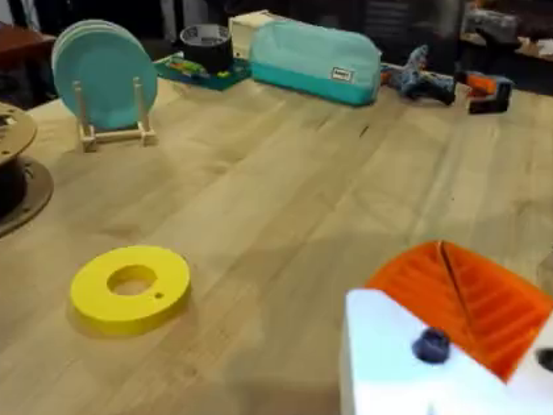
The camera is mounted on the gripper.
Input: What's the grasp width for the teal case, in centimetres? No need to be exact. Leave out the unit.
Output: 11
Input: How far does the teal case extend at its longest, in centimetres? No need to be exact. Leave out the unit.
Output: 22
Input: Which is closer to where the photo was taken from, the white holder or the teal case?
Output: white holder
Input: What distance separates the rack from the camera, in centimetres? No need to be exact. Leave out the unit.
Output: 60
